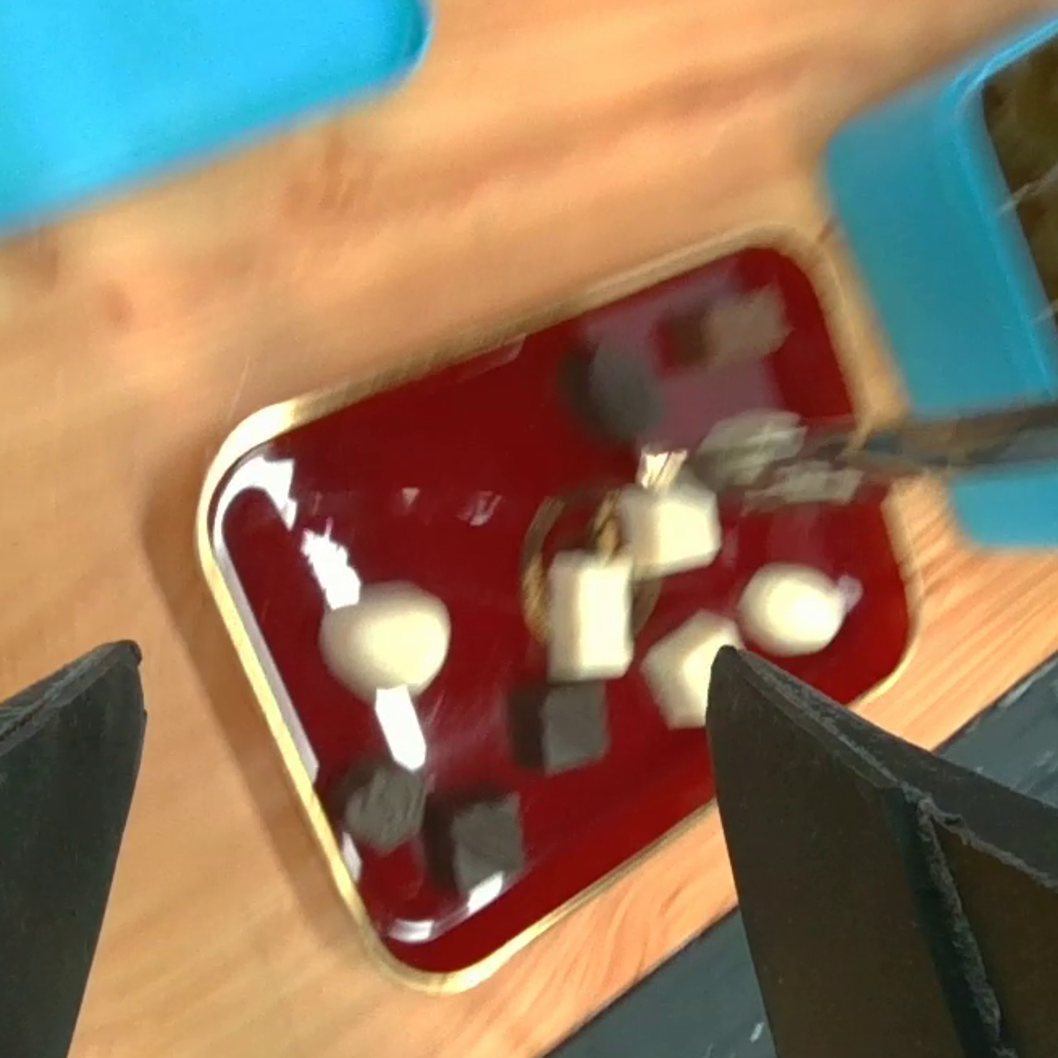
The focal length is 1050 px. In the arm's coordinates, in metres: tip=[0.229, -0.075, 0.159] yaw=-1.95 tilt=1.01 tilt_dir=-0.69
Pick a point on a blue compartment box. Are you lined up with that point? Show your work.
Blue compartment box: pixel (1057, 184)
Going straight down, the gripper lands at: (186, 644)
Error right in the picture ≈ 0.305 m
Error up in the picture ≈ 0.169 m
Picture right, in the arm's axes = (cos(yaw), sin(yaw)) = (cos(-1.95), sin(-1.95)) = (-0.370, -0.929)
Picture up, in the arm's axes = (-sin(yaw), cos(yaw)) = (0.929, -0.370)
Move = error right × picture right + error up × picture up = 0.305 × (-0.370, -0.929) + 0.169 × (0.929, -0.370) = (0.044, -0.346) m
Target = tip + move = (0.229, -0.075) + (0.044, -0.346) = (0.273, -0.421) m
Length of the move = √(0.044² + (-0.346)²) = 0.349 m
Lined up (within 0.02 m)? 0.349 ≥ 0.02, so no
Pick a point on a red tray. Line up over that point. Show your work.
Red tray: pixel (383, 480)
Going straight down, the gripper lands at: (186, 644)
Error right in the picture ≈ 0.054 m
Error up in the picture ≈ 0.047 m
Picture right, in the arm's axes = (cos(yaw), sin(yaw)) = (cos(-1.95), sin(-1.95)) = (-0.370, -0.929)
Picture up, in the arm's axes = (-sin(yaw), cos(yaw)) = (0.929, -0.370)
Move = error right × picture right + error up × picture up = 0.054 × (-0.370, -0.929) + 0.047 × (0.929, -0.370) = (0.024, -0.068) m
Target = tip + move = (0.229, -0.075) + (0.024, -0.068) = (0.253, -0.143) m
Length of the move = √(0.024² + (-0.068)²) = 0.072 m
Lined up before moving (within 0.02 m)? 0.072 ≥ 0.02, so no
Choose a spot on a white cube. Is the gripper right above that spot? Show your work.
White cube: pixel (684, 653)
Going straight down, the gripper lands at: (186, 644)
Error right in the picture ≈ 0.160 m
Error up in the picture ≈ -0.003 m
Picture right, in the arm's axes = (cos(yaw), sin(yaw)) = (cos(-1.95), sin(-1.95)) = (-0.370, -0.929)
Picture up, in the arm's axes = (-sin(yaw), cos(yaw)) = (0.929, -0.370)
Move = error right × picture right + error up × picture up = 0.160 × (-0.370, -0.929) + (-0.003) × (0.929, -0.370) = (-0.062, -0.148) m
Target = tip + move = (0.229, -0.075) + (-0.062, -0.148) = (0.167, -0.223) m
Length of the move = √((-0.062)² + (-0.148)²) = 0.160 m
Lined up (within 0.02 m)? 0.160 ≥ 0.02, so no
